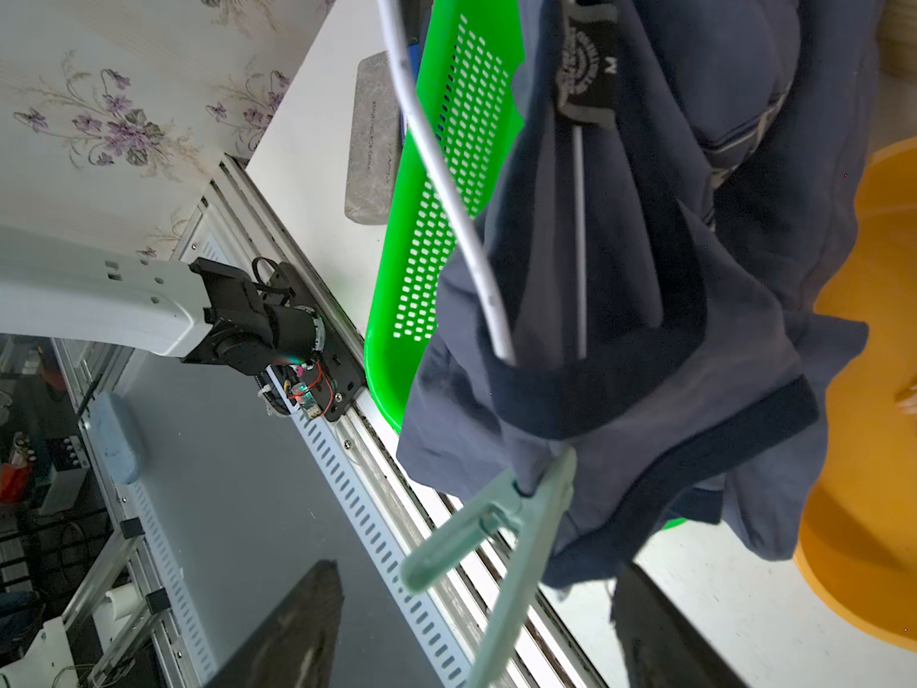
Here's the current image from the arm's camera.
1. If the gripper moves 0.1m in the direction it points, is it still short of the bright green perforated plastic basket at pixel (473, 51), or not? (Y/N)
Y
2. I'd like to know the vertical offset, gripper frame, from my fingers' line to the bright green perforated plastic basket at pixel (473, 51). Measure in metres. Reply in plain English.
In the end effector frame, the vertical misalignment between the approach axis and the bright green perforated plastic basket at pixel (473, 51) is 0.150m up.
